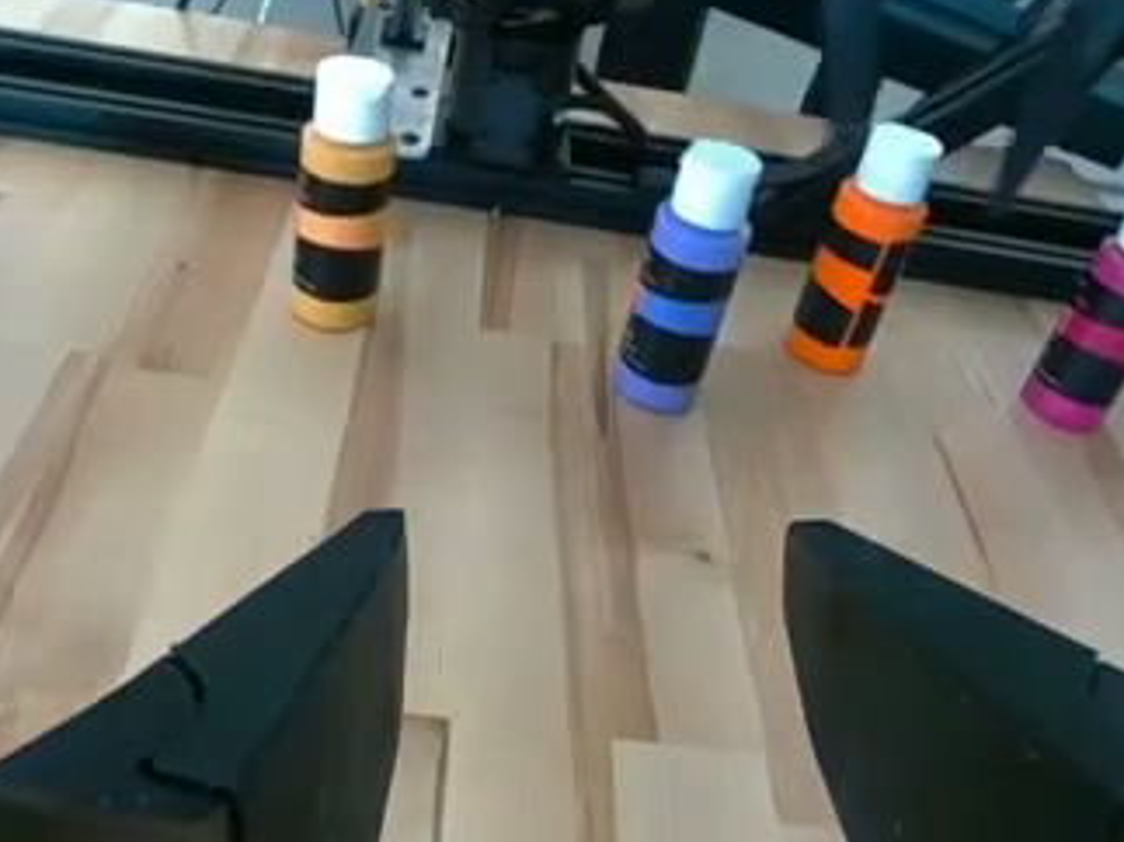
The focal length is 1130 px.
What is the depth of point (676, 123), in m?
0.632
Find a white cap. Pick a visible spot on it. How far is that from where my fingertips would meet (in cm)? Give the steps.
Where the fingertips would meet: at (601, 562), depth ≈ 11.0 cm
White cap: at (715, 179), depth ≈ 37.6 cm
Forward = object depth - fingertip depth = 37.6 - 11.0 = 26.6 cm
Right of the fingertips ≈ 6.2 cm
Down from the fingertips ≈ -8.1 cm
Straight-line distance = √(forward² + right² + down²) = √(26.6² + 6.2² + (-8.1)²) = 28.5 cm
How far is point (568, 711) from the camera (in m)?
0.309
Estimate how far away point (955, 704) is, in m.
0.075
